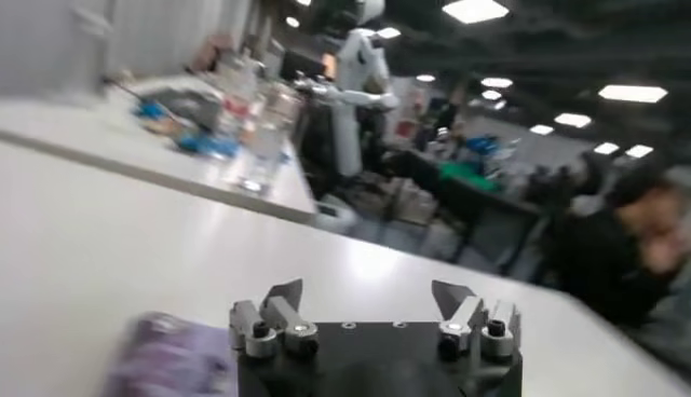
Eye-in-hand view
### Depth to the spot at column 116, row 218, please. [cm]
41.9 centimetres

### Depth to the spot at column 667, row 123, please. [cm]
465.5 centimetres

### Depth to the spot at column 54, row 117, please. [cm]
64.9 centimetres

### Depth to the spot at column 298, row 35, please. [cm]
612.0 centimetres

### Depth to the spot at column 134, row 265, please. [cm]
35.3 centimetres

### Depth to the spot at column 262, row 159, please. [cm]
65.6 centimetres

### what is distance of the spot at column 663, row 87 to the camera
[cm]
450.0 centimetres

